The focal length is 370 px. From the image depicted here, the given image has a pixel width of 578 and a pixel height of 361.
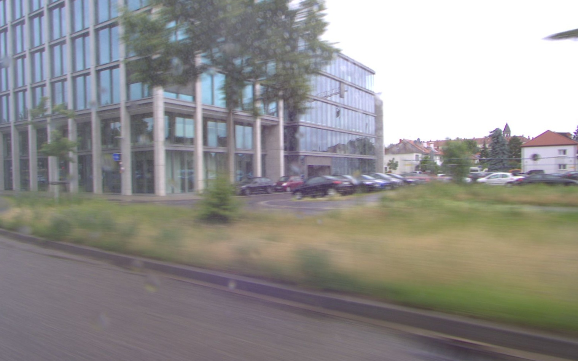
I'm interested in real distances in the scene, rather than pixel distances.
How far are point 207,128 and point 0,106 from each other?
26.6 meters

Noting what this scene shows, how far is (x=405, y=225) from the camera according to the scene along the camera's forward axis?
946 centimetres

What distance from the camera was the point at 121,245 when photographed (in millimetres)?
7286

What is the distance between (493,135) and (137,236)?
282 feet

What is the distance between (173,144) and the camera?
3199cm

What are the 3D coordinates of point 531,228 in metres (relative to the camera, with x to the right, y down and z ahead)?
(5.03, 0.96, 7.86)

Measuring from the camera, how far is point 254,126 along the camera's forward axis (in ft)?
126

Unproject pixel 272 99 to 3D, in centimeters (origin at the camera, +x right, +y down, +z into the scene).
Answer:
(-44, -205, 983)

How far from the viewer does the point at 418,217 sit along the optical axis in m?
10.2

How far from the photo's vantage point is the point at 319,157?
159 feet

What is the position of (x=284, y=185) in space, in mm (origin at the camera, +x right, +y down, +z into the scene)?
(-445, 448, 34930)

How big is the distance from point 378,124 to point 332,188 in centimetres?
4705

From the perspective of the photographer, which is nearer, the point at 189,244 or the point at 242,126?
the point at 189,244

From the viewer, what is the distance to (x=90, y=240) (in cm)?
800

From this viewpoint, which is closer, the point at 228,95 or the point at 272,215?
the point at 272,215

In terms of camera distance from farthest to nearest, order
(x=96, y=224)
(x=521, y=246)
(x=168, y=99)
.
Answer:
(x=168, y=99), (x=96, y=224), (x=521, y=246)

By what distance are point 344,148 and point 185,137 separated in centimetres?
2735

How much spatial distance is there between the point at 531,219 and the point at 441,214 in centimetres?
224

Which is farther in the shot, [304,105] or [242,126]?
[242,126]

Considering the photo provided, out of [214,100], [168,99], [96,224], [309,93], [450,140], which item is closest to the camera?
[96,224]

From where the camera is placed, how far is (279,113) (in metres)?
41.3

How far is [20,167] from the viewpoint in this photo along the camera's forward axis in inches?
1607

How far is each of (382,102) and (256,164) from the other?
35632 mm
